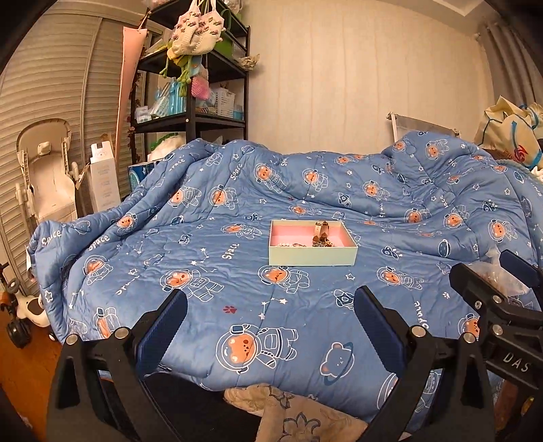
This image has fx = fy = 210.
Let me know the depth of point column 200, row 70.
76.8 cm

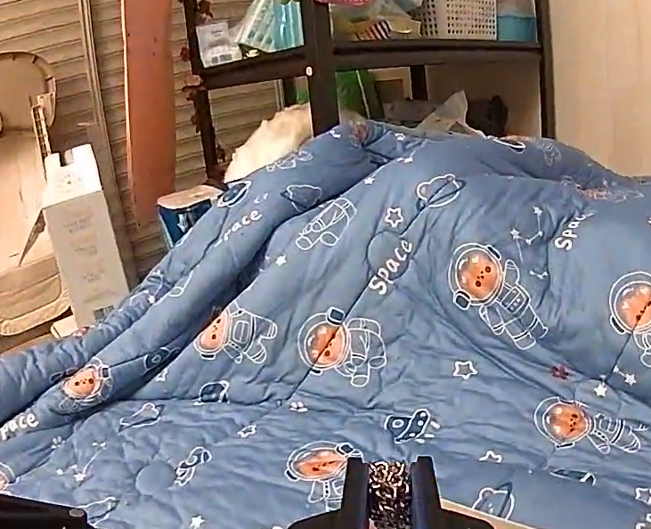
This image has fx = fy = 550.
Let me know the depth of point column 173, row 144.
122.9 cm

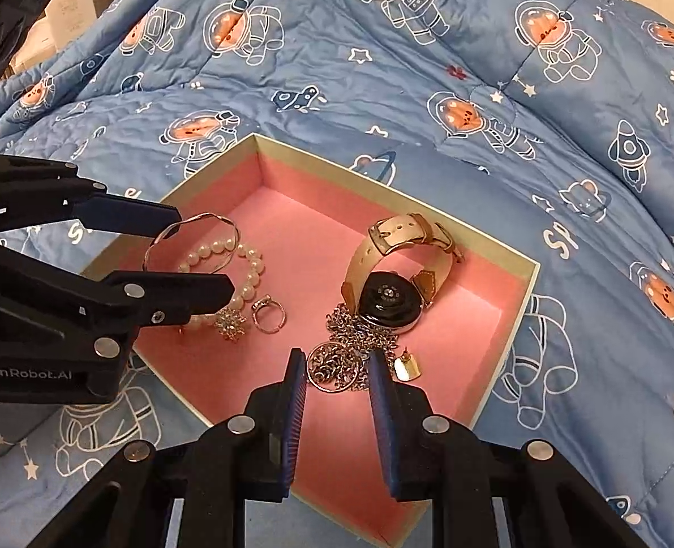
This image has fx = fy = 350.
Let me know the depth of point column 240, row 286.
20.4 cm

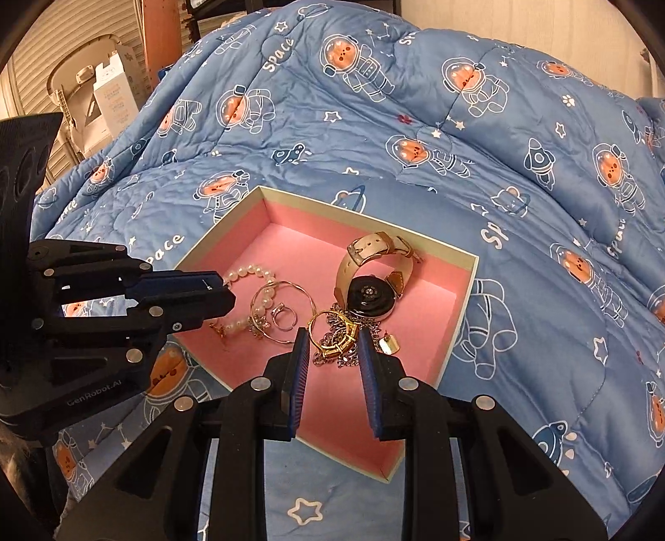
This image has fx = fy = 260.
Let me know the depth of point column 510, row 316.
16.0 cm

